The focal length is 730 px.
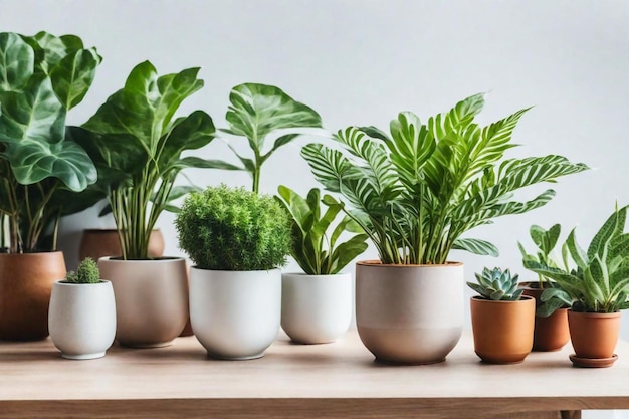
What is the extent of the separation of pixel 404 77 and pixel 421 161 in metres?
0.45

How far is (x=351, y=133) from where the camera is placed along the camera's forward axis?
1.16 m

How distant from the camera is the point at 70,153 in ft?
3.82

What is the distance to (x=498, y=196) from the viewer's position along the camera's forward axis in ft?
3.58

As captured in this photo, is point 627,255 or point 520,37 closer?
point 627,255

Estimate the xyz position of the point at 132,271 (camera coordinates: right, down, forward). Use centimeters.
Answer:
(-31, 11, 123)

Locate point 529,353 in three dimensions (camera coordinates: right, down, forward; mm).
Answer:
(346, 232, 1176)

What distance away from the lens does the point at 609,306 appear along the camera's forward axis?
1.11 meters

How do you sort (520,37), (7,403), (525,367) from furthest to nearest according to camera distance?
(520,37) > (525,367) > (7,403)

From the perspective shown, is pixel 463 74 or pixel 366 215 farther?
pixel 463 74

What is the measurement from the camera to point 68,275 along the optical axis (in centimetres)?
117

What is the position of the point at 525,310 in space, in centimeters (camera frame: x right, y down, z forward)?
(32, 15, 111)

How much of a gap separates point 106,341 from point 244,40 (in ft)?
2.23

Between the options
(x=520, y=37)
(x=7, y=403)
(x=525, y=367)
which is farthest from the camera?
(x=520, y=37)

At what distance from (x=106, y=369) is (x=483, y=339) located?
0.57 metres

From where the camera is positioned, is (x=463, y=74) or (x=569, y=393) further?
(x=463, y=74)

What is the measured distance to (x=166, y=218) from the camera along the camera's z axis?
1.52 m

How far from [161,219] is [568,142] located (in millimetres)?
863

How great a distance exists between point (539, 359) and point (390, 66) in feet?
2.18

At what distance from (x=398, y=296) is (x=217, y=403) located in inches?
12.9

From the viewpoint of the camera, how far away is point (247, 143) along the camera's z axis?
152 centimetres

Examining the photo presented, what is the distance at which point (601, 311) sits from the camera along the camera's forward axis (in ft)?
3.65

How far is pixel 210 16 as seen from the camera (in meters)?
1.50
